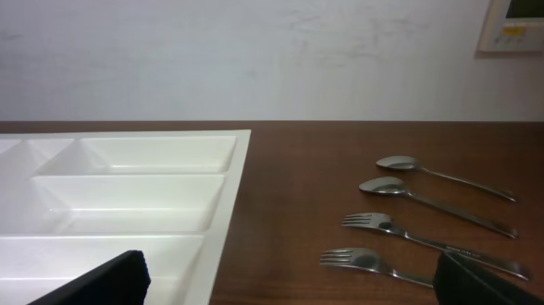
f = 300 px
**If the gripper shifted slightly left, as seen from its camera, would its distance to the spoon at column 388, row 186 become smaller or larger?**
Larger.

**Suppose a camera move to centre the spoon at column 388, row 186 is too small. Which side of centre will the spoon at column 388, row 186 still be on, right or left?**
Right.

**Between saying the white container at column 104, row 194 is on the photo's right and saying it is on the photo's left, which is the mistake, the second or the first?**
The first.

